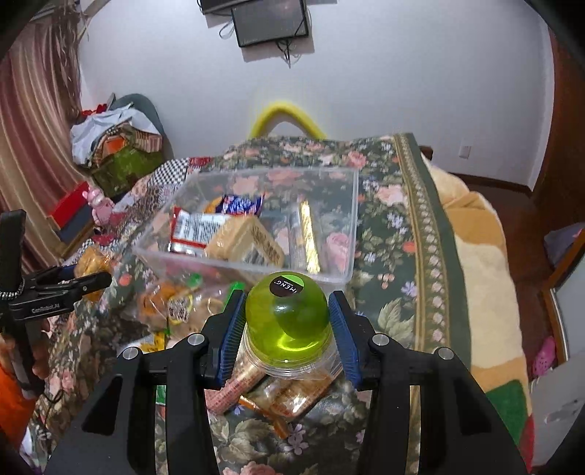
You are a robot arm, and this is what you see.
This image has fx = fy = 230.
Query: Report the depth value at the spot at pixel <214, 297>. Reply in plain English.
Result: Depth: 0.186 meters.
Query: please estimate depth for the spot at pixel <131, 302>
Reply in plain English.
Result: Approximately 0.279 meters.
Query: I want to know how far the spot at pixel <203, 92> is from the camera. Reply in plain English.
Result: Roughly 1.159 meters.
